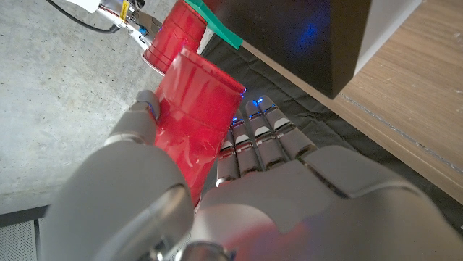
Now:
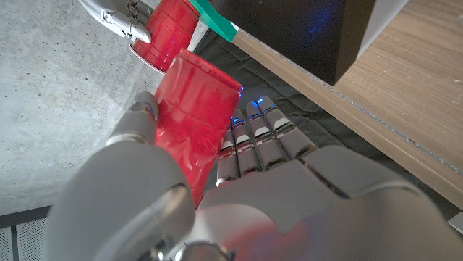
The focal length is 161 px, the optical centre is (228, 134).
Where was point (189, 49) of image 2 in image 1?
[197, 52]
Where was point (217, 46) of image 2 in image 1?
[224, 48]
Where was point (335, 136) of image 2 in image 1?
[343, 138]
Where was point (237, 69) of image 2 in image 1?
[244, 71]
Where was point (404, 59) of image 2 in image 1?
[407, 69]
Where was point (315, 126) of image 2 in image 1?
[323, 127]
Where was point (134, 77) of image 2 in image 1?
[145, 80]
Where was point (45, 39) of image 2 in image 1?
[64, 46]
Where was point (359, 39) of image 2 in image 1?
[353, 63]
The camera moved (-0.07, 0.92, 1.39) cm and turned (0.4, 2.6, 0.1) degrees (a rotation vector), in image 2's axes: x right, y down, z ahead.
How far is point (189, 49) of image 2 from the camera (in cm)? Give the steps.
In image 1: (197, 52)
Lens distortion: small, but non-square pixels can throw off triangulation
Depth ~ 108.8 cm
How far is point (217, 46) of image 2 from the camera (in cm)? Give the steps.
In image 1: (224, 48)
Lens distortion: small, but non-square pixels can throw off triangulation
Depth ~ 93.4 cm
